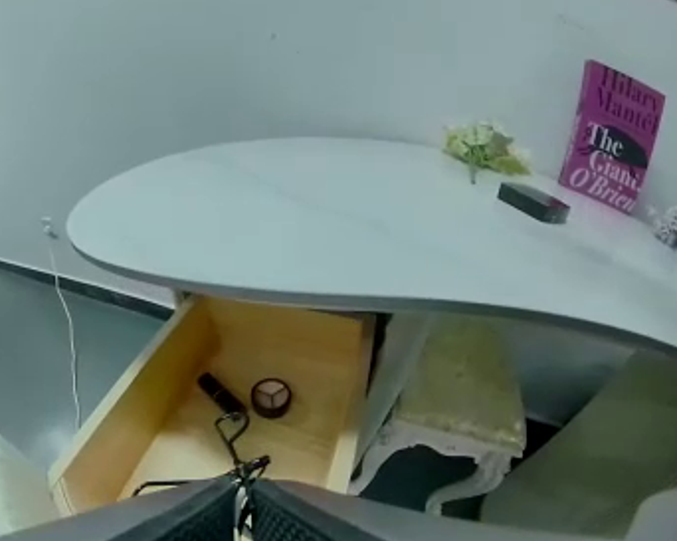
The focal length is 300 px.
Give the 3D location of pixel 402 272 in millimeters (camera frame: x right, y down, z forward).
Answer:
(35, 1, 171)

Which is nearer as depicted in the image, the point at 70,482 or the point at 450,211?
the point at 70,482

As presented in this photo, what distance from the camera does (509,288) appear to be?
0.573 ft

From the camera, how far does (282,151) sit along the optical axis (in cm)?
46.8

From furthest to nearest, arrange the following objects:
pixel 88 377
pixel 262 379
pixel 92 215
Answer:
pixel 88 377 → pixel 262 379 → pixel 92 215

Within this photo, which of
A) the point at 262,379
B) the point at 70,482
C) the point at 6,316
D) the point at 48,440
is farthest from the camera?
the point at 6,316

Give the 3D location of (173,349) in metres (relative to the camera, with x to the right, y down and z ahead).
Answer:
(-0.178, 0.084, 0.281)

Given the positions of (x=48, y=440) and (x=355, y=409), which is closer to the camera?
(x=355, y=409)

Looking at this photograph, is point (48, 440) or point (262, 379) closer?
point (262, 379)

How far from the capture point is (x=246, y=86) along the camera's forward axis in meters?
0.642

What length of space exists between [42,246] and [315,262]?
1771 millimetres

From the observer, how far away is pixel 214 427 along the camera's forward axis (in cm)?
28.4

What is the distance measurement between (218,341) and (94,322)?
3.909 ft

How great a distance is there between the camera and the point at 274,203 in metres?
0.251

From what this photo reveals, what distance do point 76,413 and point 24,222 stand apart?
1.136 m

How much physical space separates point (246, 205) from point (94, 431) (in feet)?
0.774

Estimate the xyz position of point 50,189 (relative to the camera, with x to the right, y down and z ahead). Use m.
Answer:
(-1.161, -0.429, 0.891)

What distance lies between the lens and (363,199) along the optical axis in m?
0.279

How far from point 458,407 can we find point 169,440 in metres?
0.474

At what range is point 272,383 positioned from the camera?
336 mm

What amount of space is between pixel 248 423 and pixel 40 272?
186.3 cm

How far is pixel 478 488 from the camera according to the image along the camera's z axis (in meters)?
0.529

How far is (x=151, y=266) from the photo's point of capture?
15.0cm
